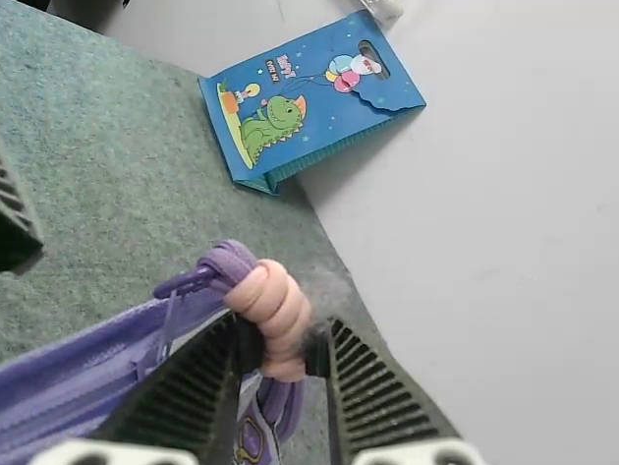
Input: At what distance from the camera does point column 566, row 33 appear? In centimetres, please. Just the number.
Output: 46.7
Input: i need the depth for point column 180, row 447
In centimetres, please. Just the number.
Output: 7.6
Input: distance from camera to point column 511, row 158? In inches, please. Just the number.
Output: 19.4
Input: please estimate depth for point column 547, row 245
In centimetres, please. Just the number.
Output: 46.2
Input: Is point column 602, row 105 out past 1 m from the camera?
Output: No.
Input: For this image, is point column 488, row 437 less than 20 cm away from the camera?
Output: No.
